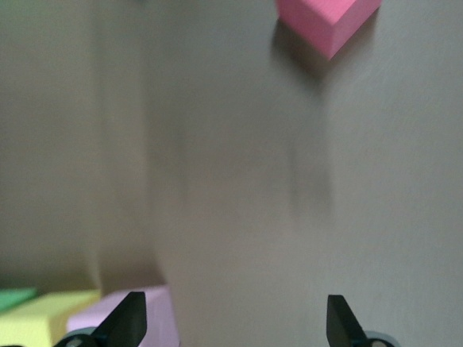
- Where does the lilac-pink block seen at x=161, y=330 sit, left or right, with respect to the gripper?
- Left.
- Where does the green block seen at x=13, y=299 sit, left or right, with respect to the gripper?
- Left.
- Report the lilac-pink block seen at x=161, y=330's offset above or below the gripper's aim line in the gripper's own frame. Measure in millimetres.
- Down by 61 millimetres.
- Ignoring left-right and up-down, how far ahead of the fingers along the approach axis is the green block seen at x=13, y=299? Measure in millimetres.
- 127 millimetres.
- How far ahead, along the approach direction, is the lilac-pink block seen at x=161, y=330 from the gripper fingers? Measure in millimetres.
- 89 millimetres.
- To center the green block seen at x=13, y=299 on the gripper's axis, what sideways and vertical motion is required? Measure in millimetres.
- Left by 225 millimetres; down by 52 millimetres.
